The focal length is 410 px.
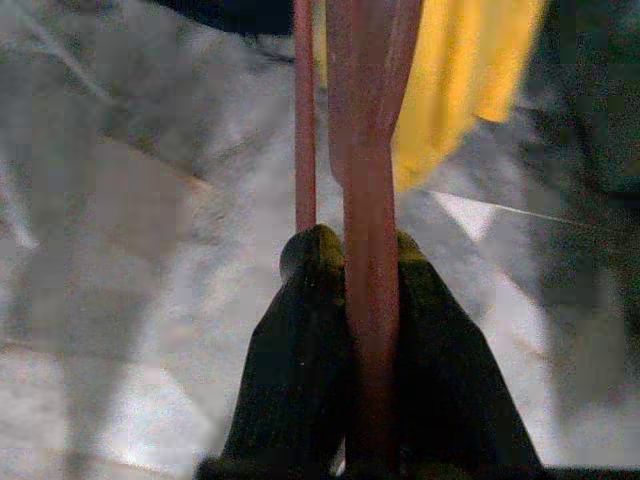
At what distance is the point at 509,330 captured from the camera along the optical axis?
70.7 centimetres

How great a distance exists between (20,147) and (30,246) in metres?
0.266

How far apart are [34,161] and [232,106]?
455mm

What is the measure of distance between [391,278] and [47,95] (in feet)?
3.919

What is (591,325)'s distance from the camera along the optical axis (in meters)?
0.723

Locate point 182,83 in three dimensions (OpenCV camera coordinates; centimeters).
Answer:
(-34.0, -37.9, 99.3)

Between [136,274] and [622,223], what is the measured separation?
0.976 m

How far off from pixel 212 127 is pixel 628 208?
0.909 m

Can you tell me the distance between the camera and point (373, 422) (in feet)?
0.199

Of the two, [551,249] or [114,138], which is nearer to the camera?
[551,249]

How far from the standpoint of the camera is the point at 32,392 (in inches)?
26.68

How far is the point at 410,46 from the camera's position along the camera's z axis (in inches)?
2.37

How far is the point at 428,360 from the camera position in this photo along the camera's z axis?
0.057 metres

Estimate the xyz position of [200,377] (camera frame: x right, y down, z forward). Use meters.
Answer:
(-0.202, 0.236, 0.681)

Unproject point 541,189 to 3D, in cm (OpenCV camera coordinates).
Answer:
(46.7, -10.1, 85.2)

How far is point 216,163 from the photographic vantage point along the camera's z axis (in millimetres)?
882

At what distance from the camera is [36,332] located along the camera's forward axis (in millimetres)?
723

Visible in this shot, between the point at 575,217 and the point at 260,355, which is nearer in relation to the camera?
the point at 260,355

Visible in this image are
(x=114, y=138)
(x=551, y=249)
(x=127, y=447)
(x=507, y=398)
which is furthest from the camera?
(x=114, y=138)

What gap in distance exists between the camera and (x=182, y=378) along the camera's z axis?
68.1 centimetres

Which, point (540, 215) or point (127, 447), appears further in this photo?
point (540, 215)

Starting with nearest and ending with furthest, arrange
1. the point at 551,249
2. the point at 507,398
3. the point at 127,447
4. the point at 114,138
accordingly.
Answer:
1. the point at 507,398
2. the point at 127,447
3. the point at 551,249
4. the point at 114,138

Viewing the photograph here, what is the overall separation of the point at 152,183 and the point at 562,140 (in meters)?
0.909
